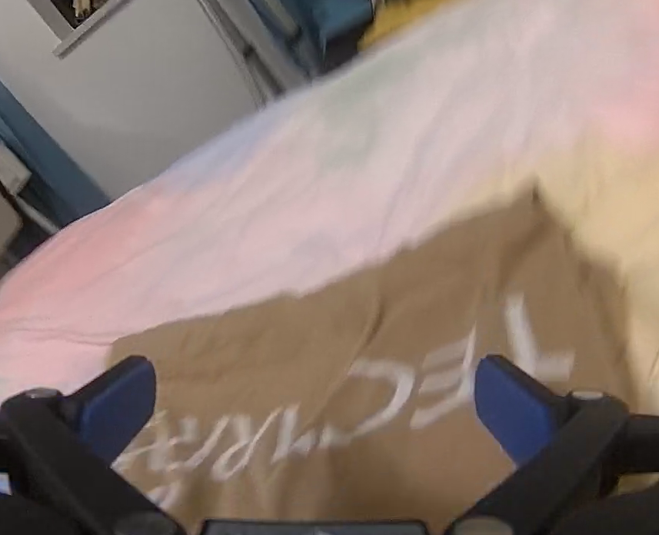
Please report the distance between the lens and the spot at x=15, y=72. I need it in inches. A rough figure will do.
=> About 66 in from the camera.
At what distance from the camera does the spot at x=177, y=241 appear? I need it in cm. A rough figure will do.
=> That's 54 cm.
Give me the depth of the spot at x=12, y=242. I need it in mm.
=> 1344 mm from the camera.
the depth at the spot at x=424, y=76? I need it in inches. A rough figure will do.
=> The camera is 19 in from the spot at x=424, y=76.
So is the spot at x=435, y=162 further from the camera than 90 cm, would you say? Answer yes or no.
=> No
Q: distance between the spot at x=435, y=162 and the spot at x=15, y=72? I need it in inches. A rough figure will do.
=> I'd say 71 in.
